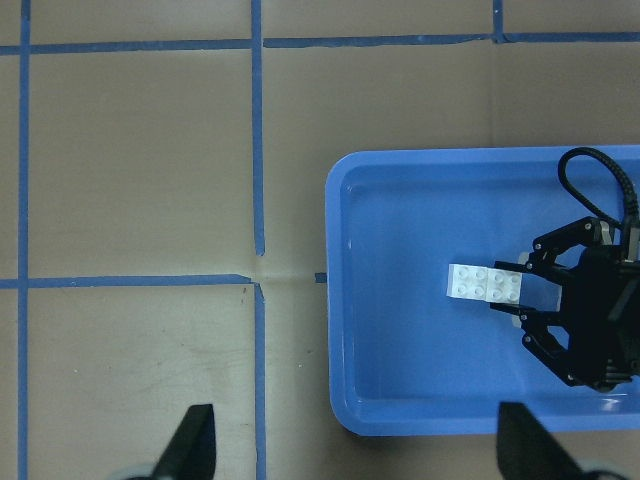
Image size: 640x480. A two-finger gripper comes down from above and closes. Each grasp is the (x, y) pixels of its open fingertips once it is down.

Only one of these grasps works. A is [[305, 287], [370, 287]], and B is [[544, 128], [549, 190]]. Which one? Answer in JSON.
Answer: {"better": "A", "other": "off_balance"}

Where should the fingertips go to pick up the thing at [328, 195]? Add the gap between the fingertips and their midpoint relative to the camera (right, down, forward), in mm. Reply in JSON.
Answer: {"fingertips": [[304, 284], [371, 271]], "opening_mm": 67, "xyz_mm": [15, 36, 457]}

